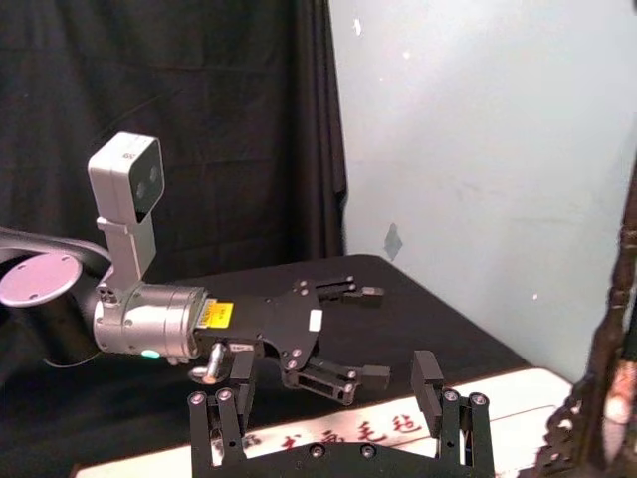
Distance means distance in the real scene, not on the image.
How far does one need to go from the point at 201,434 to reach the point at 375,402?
320mm

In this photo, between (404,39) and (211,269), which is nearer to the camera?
(404,39)

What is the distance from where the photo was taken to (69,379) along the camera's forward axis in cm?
47.4

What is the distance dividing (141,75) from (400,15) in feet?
1.698

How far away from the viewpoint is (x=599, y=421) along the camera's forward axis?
26.0 cm

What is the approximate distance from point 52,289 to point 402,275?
0.564 metres

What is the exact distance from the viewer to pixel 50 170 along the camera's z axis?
29.93 inches

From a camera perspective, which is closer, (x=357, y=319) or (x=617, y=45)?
(x=617, y=45)

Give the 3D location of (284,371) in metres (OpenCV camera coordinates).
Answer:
(-0.023, 0.096, 0.284)

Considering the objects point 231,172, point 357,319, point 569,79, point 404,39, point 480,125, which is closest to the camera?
point 569,79

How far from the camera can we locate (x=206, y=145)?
2.896 ft

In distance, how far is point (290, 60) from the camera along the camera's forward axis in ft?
3.031

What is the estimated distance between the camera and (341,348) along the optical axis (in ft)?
1.662

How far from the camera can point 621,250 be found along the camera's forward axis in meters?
0.242

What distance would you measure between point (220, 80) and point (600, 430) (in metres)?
0.869

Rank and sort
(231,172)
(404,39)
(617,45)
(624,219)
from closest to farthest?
(624,219) → (617,45) → (404,39) → (231,172)

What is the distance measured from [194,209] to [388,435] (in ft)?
2.263

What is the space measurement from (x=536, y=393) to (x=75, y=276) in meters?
0.448

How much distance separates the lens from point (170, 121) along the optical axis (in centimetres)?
83.8

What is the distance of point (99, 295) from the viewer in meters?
0.304

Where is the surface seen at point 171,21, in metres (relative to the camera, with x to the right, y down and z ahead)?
(-0.295, -0.445, 0.793)

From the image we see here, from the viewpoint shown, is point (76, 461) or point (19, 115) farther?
point (19, 115)

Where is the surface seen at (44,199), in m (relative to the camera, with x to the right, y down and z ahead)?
(-0.537, -0.078, 0.767)
